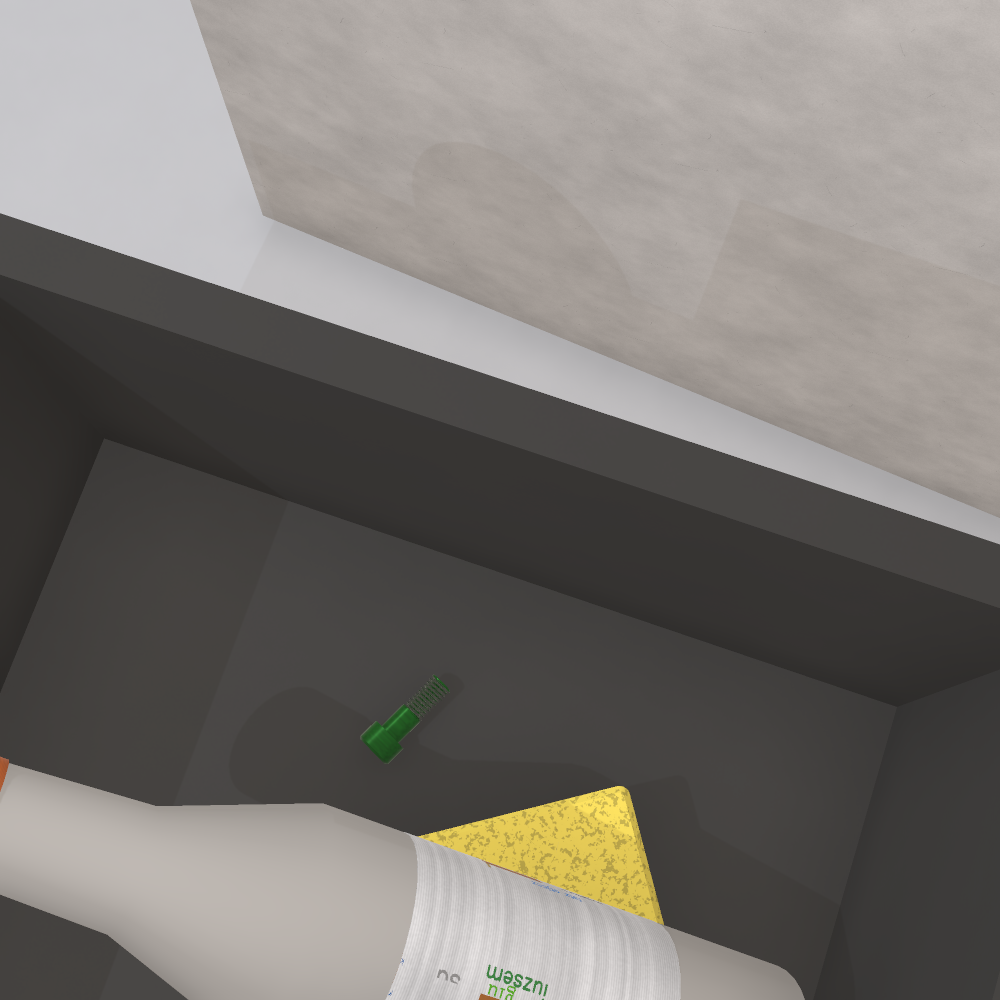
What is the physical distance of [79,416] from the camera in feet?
1.653

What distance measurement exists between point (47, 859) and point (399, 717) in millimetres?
154

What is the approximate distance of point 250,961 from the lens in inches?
14.78

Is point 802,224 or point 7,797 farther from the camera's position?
point 802,224

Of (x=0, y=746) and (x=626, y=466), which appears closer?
(x=626, y=466)

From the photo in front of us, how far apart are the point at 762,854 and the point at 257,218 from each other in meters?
0.953

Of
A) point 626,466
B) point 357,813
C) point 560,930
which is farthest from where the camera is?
point 357,813

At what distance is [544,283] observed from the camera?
1.227 metres

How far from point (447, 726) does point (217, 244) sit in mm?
902

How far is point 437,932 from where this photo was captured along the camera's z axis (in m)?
0.388

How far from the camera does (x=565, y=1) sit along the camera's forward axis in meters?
0.827

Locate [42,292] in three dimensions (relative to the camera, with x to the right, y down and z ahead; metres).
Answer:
(-0.105, -0.048, 0.374)

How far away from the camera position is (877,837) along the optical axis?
487mm

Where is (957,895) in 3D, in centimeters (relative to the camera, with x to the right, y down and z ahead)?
(10.9, 9.5, 38.8)

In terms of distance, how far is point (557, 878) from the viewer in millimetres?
474

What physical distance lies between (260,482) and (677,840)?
17.3 cm

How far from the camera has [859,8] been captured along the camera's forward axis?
0.728 meters
